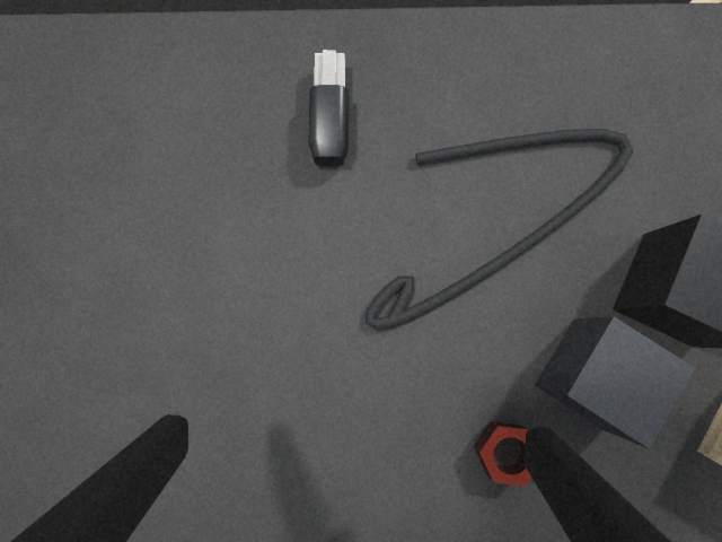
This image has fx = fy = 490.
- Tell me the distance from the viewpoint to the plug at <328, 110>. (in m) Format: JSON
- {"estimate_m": 0.182}
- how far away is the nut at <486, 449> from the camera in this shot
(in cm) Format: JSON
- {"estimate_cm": 17.2}
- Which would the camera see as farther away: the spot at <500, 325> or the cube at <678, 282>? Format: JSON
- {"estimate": "spot at <500, 325>"}
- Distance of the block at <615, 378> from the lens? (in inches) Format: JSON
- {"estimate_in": 6.1}
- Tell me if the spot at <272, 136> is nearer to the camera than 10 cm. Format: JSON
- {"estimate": false}
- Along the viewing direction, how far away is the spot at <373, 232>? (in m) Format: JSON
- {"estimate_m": 0.192}
